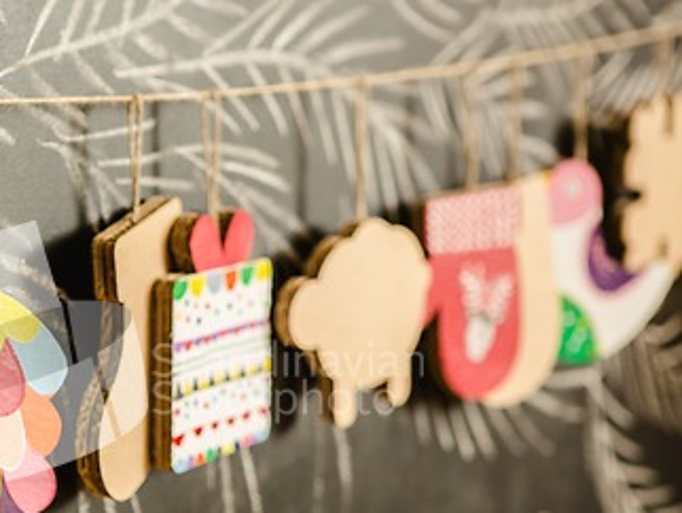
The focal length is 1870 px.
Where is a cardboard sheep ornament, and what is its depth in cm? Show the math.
Location: (359, 312)
Edge pixels: (337, 422), (378, 219)
Span in the image = √((378 − 337)² + (422 − 219)²) = 207 px
True span ≈ 8.6 cm
Distance = focal length × true span ÷ span in the image = 1870 × 8.6 ÷ 207 = 77.7 cm
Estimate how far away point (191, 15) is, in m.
0.748
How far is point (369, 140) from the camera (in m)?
0.829
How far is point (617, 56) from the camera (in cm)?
92.7
